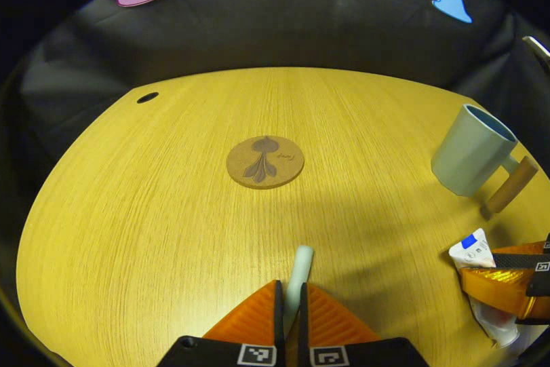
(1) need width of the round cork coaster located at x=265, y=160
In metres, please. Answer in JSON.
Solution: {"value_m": 0.079}
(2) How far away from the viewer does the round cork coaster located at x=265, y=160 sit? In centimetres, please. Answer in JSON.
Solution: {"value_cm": 21.3}
